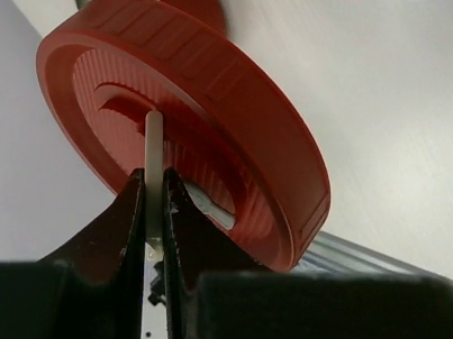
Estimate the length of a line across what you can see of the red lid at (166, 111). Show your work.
Physical size: about 10.1 cm
Endpoints: (49, 35), (325, 216)
Apparent size = sqrt((325 - 49)^2 + (216 - 35)^2) = 330 px
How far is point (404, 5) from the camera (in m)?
0.20
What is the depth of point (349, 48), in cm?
24.1
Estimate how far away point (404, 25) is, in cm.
20.5
